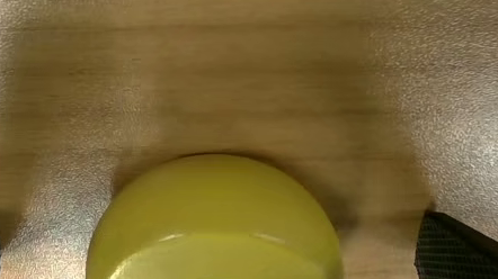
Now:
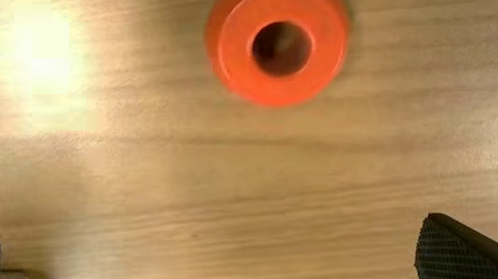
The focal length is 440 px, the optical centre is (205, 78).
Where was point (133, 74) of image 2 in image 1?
out of view
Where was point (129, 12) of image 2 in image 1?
out of view
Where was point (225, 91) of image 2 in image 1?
out of view
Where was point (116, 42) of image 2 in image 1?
out of view
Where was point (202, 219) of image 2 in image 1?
out of view
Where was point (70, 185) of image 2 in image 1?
out of view
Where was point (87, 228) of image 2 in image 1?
out of view
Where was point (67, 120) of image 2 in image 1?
out of view
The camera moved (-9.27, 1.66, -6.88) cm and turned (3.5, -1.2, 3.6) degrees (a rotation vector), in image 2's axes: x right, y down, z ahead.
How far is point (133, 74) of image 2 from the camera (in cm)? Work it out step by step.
In image 1: out of view, so can't triangulate
Depth ≈ 15.2 cm
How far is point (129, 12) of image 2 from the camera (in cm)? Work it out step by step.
In image 1: out of view, so can't triangulate
Depth ≈ 14.3 cm
